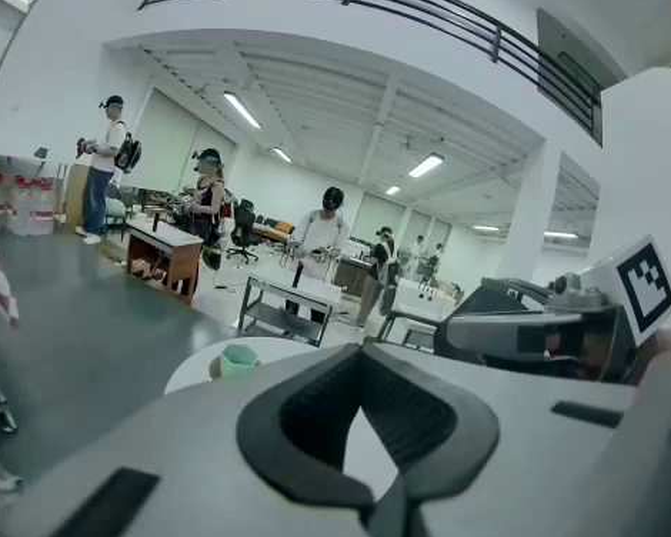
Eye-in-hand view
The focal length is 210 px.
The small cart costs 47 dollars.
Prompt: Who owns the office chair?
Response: Can't tell from the photo.

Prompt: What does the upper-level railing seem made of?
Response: Dark metal.

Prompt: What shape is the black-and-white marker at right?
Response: Square.

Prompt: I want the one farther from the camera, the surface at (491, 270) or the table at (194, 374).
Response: surface at (491, 270)

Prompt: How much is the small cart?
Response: 47 dollars.

